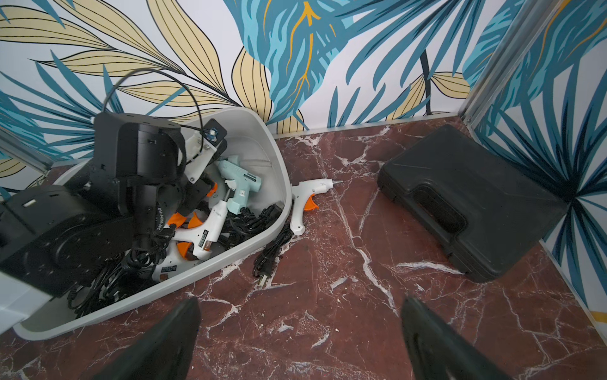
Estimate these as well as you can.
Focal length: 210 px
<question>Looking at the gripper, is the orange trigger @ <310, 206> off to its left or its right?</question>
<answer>right</answer>
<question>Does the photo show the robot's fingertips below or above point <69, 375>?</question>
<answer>above</answer>
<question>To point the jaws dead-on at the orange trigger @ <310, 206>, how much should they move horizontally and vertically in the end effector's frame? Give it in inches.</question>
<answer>right 0.9 inches and down 5.6 inches</answer>
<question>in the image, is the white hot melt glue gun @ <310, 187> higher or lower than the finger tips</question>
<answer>higher</answer>
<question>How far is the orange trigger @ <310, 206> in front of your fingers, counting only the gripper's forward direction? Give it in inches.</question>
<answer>12.4 inches</answer>
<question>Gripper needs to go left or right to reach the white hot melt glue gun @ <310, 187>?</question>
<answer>right</answer>
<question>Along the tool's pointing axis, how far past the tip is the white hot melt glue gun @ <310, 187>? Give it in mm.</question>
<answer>340 millimeters</answer>
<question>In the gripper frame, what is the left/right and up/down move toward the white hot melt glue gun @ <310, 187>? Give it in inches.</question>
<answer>right 0.9 inches and down 4.5 inches</answer>
